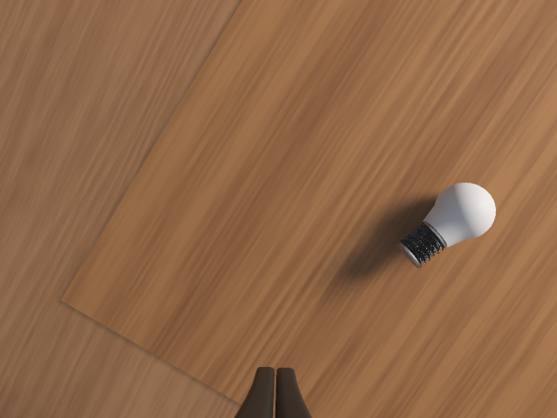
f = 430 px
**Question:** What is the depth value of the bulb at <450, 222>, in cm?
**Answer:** Its depth is about 20cm.

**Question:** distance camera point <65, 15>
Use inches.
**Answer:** Its depth is about 8in.

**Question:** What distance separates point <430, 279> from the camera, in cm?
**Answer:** Looks like 22cm.

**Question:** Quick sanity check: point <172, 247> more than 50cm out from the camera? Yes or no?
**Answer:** no

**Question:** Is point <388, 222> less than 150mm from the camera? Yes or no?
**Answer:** no

